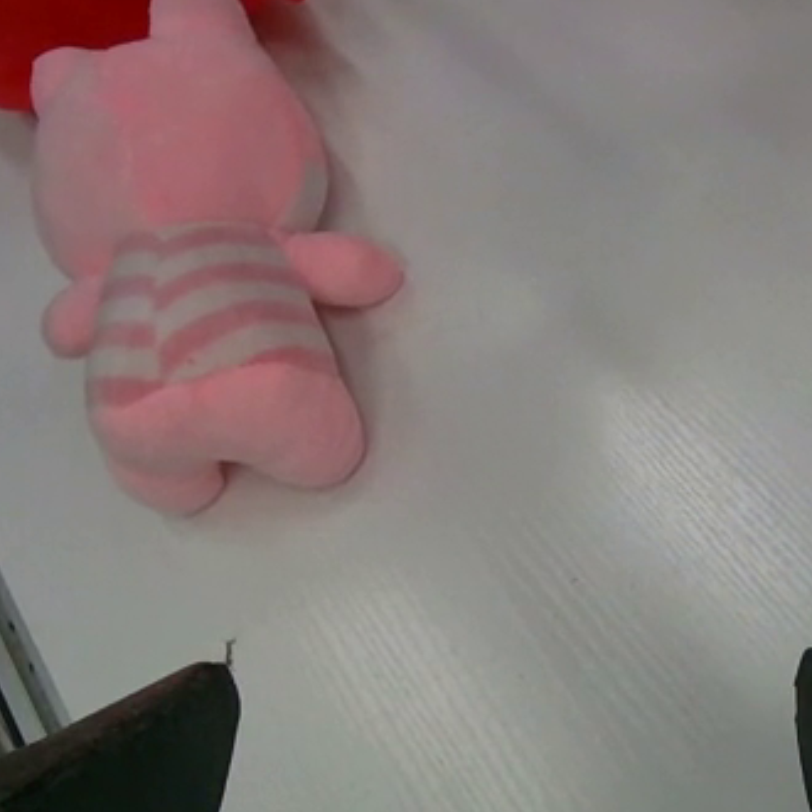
**Question:** If this image were spun half a turn, would the gripper appear left of the pink plush at (178, 163)?
**Answer:** yes

**Question:** Would shifting the gripper slightly rightward, as seen by the camera, bring it nearer to the pink plush at (178, 163)?
**Answer:** no

